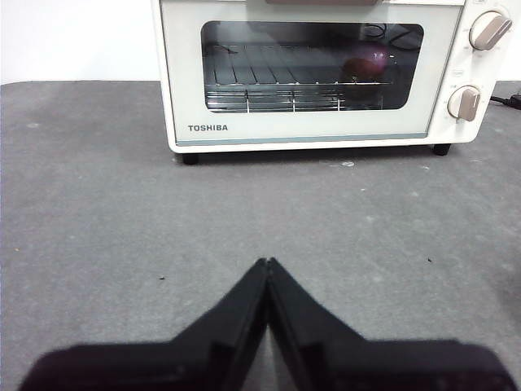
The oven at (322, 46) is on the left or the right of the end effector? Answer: Right.
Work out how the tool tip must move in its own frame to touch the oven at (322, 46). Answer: Right: 0.054m / up: 0.081m / forward: 0.289m.
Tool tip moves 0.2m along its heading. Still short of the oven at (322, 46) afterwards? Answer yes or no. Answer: Yes.
